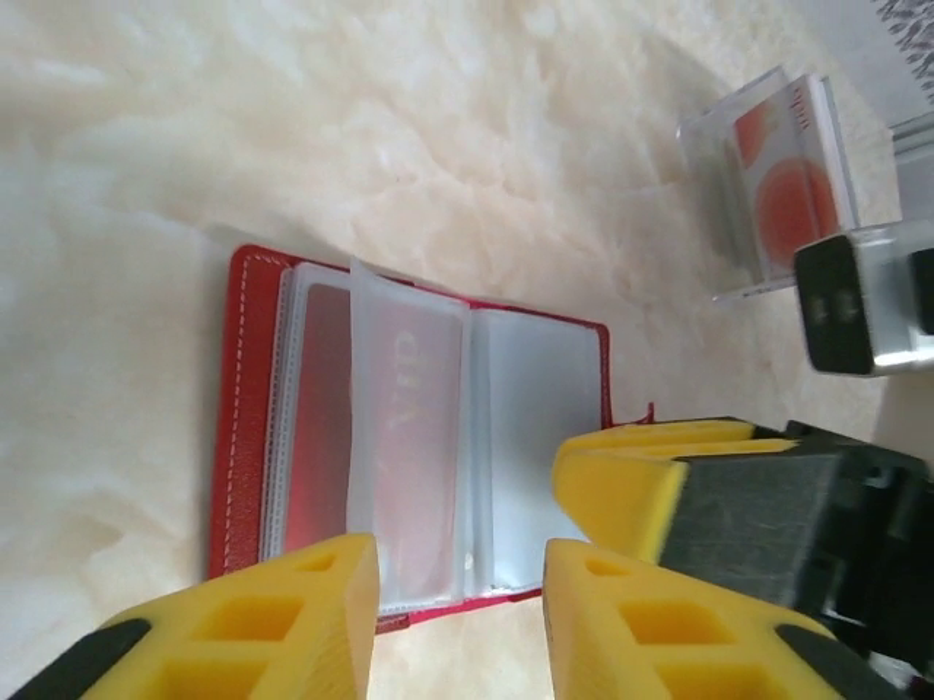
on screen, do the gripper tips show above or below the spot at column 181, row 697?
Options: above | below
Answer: above
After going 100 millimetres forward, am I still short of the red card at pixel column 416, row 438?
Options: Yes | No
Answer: No
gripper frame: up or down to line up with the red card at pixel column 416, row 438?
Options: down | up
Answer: down
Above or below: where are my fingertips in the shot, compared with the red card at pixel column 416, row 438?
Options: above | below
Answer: below
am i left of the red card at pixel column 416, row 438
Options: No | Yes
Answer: No
